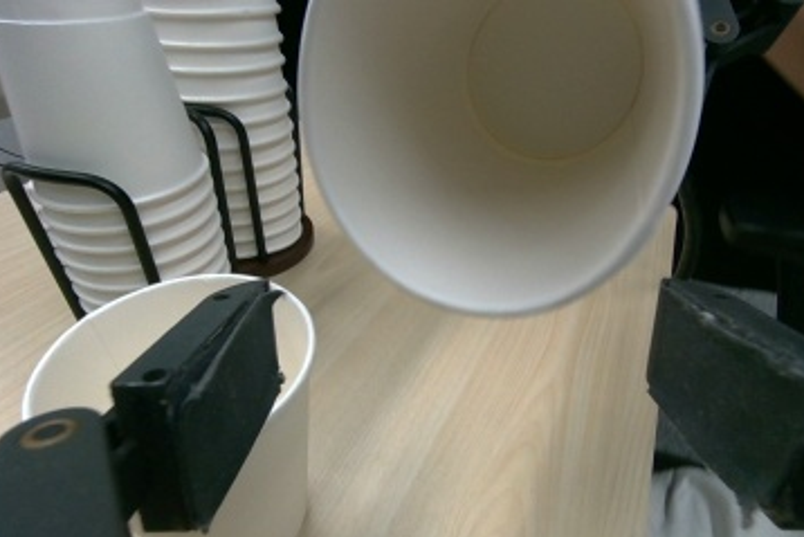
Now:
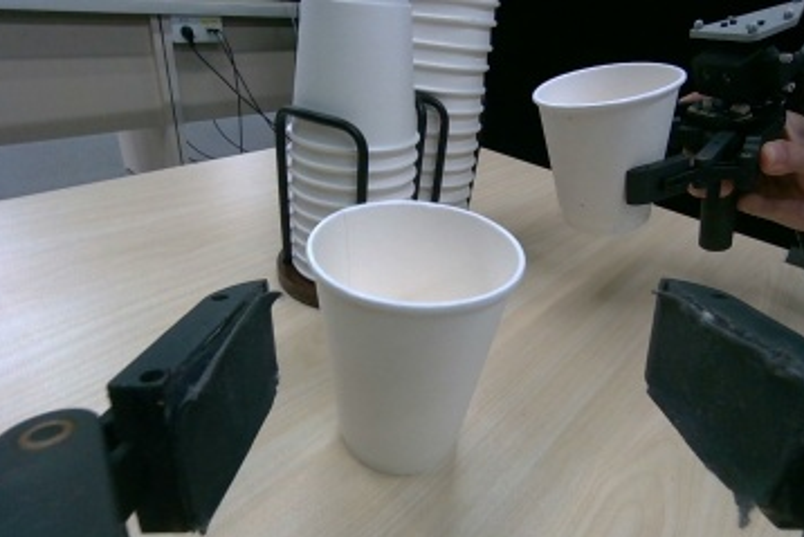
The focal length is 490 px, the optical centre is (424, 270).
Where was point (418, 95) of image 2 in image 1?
[195, 110]
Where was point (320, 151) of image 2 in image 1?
[75, 213]
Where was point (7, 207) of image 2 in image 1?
out of view
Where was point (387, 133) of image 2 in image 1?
[159, 176]
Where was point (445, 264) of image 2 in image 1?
hidden
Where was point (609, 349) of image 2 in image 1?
[465, 351]
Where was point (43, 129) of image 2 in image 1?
out of view
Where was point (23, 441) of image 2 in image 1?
on the gripper
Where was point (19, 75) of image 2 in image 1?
out of view
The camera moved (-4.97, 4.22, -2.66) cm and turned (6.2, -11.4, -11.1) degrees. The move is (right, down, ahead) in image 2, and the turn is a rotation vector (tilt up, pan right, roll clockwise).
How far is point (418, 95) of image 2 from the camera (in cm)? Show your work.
Match in image 1: (195, 110)
Lens distortion: small
Corrected for the turn = (195, 110) rotated by (-6.2, 11.4, 11.1) degrees = (336, 147)
Disparity in x = 336 − 418 = -82 px
Pixels from centre = 336 − 424 = -88 px
Depth = (focal length × move right − pixels from centre × move ahead) ÷ disparity = (490 × (-4.97) − (-88) × (-2.66)) ÷ (-82) = (-2435.3 − 234.08) ÷ (-82) = -2669.38 ÷ (-82) = 32.6 cm
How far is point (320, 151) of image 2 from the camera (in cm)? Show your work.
Match in image 1: (75, 213)
Lens distortion: small
Corrected for the turn = (75, 213) rotated by (-6.2, 11.4, 11.1) degrees = (218, 220)
Disparity in x = 218 − 320 = -102 px
Pixels from centre = 218 − 424 = -206 px
Depth = (focal length × move right − pixels from centre × move ahead) ÷ disparity = (490 × (-4.97) − (-206) × (-2.66)) ÷ (-102) = (-2435.3 − 547.96) ÷ (-102) = -2983.26 ÷ (-102) = 29.2 cm
